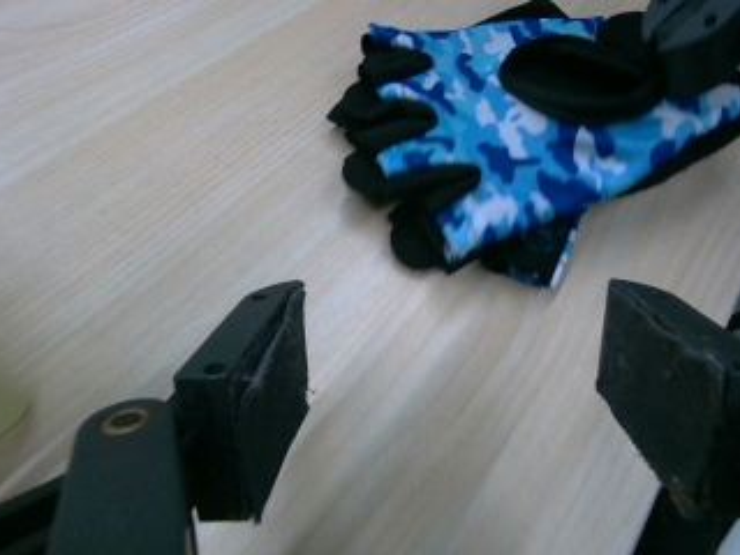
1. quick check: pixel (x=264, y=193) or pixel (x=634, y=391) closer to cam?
pixel (x=634, y=391)
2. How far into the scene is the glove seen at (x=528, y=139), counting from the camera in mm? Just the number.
144
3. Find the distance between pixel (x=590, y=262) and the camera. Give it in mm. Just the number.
152
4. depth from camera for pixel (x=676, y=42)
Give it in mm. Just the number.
114
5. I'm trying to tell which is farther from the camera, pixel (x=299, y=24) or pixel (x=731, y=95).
pixel (x=299, y=24)
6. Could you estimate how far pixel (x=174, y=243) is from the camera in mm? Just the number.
147
